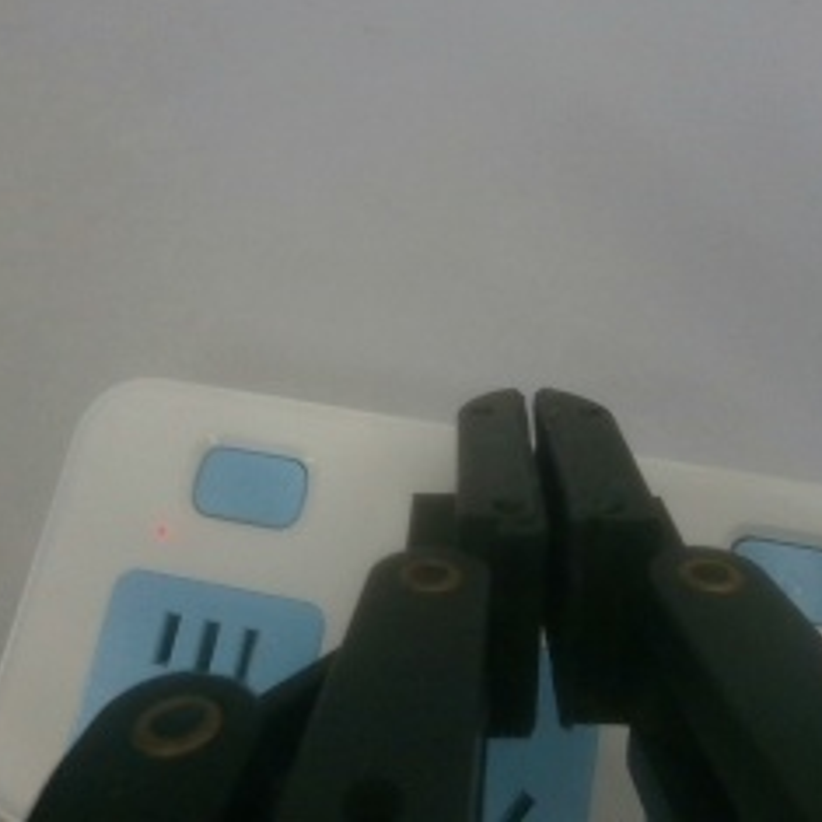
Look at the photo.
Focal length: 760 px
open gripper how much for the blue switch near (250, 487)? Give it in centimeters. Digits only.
1.1
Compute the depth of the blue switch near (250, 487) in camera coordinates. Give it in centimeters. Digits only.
12.1
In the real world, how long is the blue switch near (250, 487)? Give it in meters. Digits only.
0.018
